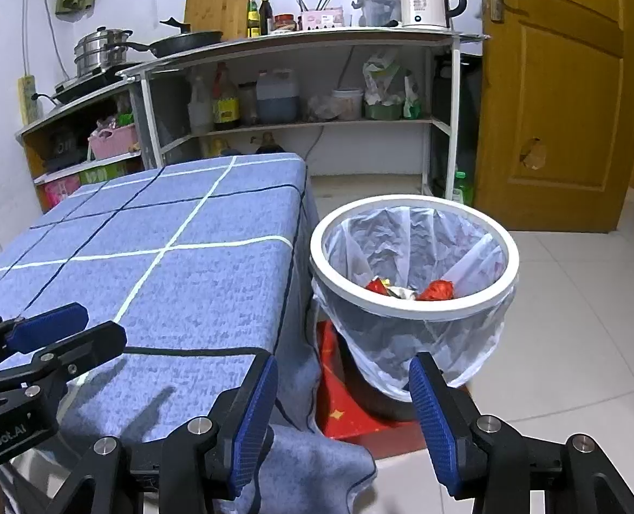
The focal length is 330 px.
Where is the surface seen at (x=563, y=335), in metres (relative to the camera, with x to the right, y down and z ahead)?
(0.654, 0.202, 0.691)

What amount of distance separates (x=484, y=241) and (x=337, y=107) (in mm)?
973

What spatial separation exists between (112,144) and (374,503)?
1.299m

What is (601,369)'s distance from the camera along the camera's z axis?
1.866ft

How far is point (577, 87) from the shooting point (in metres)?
0.820

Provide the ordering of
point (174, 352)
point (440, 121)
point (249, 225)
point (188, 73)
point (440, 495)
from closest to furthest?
point (174, 352), point (249, 225), point (440, 495), point (440, 121), point (188, 73)

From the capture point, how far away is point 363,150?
142.9cm

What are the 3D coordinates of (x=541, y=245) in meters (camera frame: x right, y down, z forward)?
(0.852, -0.059, 1.068)

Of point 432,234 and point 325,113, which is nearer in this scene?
point 432,234

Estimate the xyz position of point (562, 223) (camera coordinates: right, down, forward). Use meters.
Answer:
(1.013, -0.159, 1.111)

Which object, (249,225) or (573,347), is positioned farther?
(573,347)

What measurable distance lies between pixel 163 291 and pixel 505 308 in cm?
34.9

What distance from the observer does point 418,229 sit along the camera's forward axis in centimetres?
47.5

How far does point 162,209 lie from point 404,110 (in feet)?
3.363

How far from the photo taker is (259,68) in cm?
119.5

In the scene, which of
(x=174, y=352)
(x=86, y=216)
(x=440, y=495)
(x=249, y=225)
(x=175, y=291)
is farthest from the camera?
(x=86, y=216)

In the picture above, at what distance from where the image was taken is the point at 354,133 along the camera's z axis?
138.6cm

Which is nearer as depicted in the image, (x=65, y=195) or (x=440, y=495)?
(x=440, y=495)

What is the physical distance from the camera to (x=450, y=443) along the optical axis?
0.065m

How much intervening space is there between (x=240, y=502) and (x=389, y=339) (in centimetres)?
21.0

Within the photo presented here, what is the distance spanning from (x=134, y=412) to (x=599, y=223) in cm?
166.7

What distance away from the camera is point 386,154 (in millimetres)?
1431

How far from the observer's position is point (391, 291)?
0.467 meters
